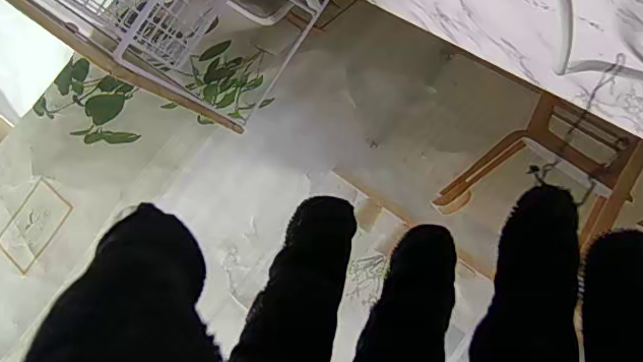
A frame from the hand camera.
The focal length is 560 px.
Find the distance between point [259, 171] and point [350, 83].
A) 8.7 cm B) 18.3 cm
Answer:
B
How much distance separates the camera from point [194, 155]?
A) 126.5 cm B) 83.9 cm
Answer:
B
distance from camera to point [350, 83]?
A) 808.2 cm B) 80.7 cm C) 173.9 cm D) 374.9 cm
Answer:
B
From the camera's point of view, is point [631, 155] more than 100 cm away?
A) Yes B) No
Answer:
B
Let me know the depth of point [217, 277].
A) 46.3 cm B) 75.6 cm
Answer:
B
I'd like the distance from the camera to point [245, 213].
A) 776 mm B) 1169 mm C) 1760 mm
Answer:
A
